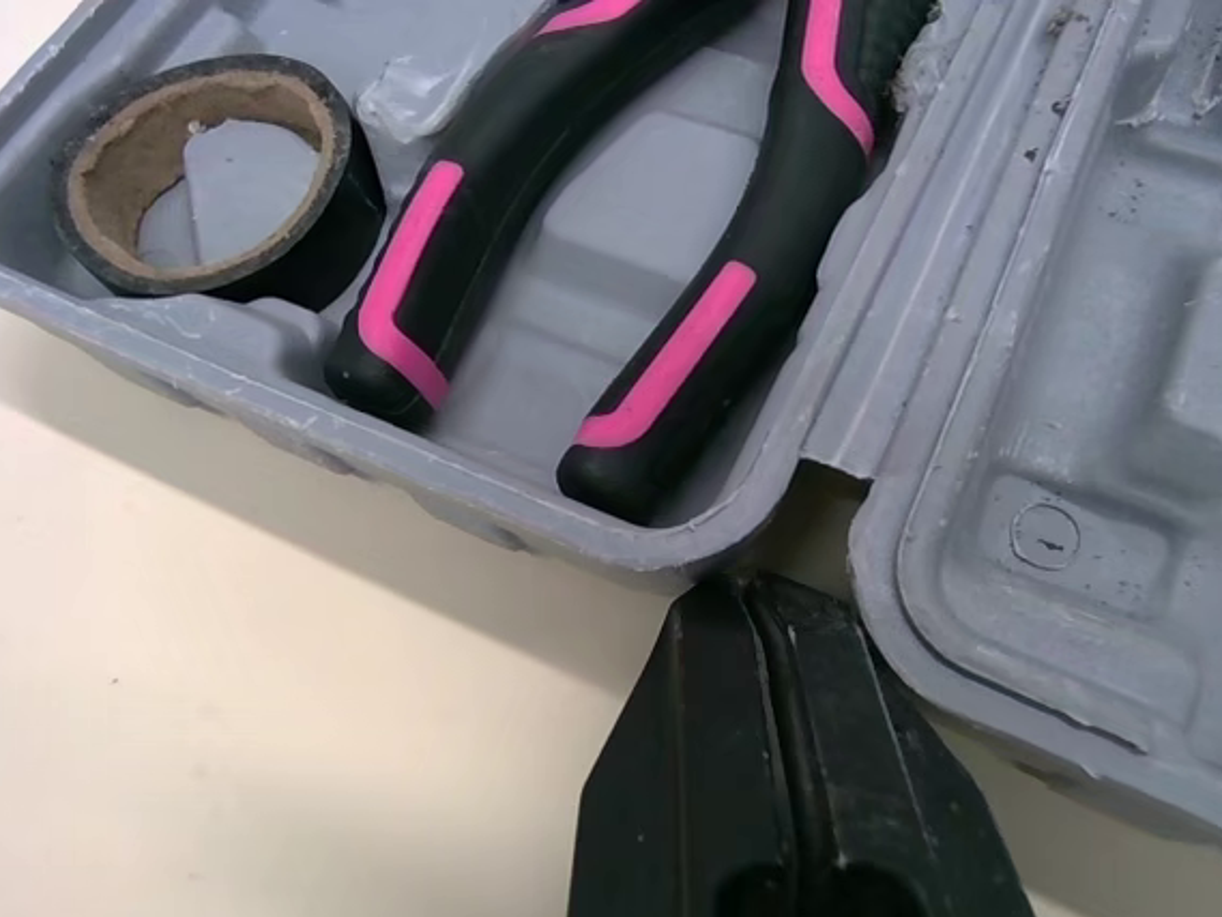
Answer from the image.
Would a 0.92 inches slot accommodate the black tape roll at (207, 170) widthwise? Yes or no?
No
